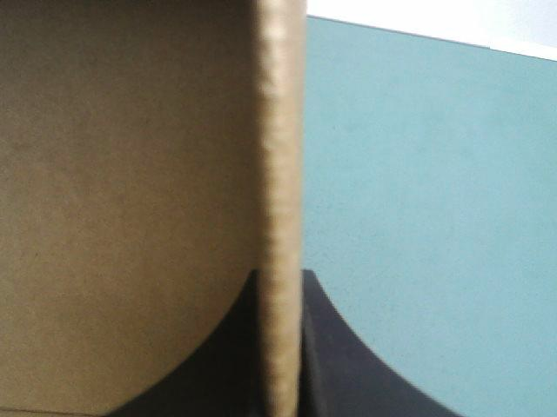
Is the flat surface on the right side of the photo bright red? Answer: No, it's a dull blue-green.
How far does the camera sit from the point near (418, 174)? Answer: 45.5 centimetres
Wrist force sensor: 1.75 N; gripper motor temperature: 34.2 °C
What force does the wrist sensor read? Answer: 1.75 N
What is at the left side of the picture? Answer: It is a plain brown, cardboard-like surface seen very close to the camera.
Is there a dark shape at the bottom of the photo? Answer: Yes, there is a dark shape around the bottom middle of the photo.
